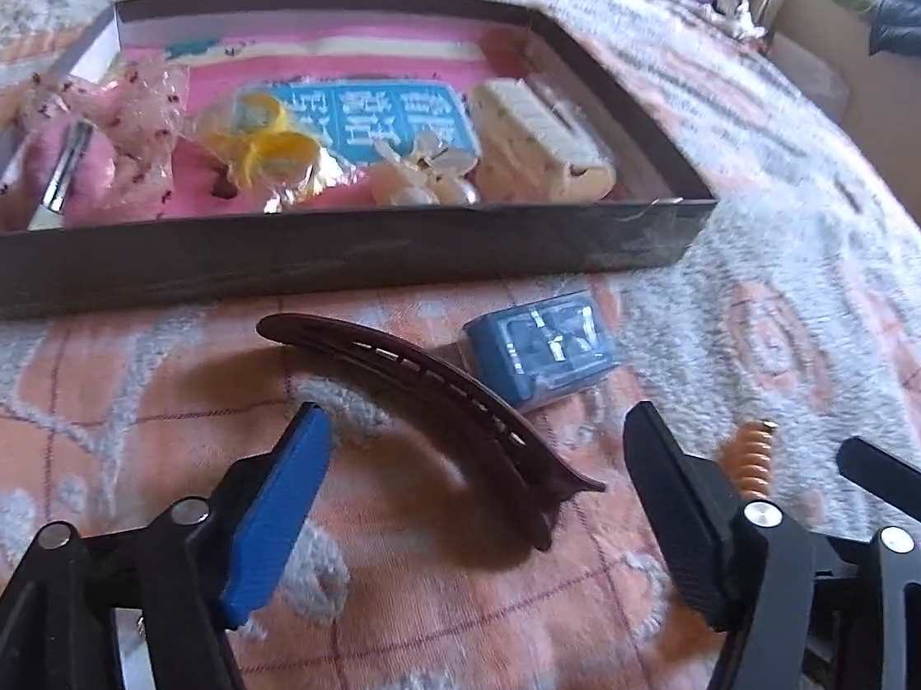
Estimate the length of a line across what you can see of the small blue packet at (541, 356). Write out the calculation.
True span ≈ 3.0 cm
Opposite edges: (520, 304), (558, 398)
Apparent span = √((558 - 520)² + (398 - 304)²) = 101 px
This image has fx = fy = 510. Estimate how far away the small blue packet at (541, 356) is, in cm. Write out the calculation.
Distance from the camera = focal length × true span / apparent span = 510 × 3.0 / 101 = 15.1 cm
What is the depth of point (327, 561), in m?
0.115
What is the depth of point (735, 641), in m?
0.047
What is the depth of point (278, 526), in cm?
7.7
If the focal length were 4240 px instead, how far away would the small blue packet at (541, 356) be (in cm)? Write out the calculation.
Distance from the camera = focal length × true span / apparent span = 4240 × 3.0 / 101 = 125.9 cm
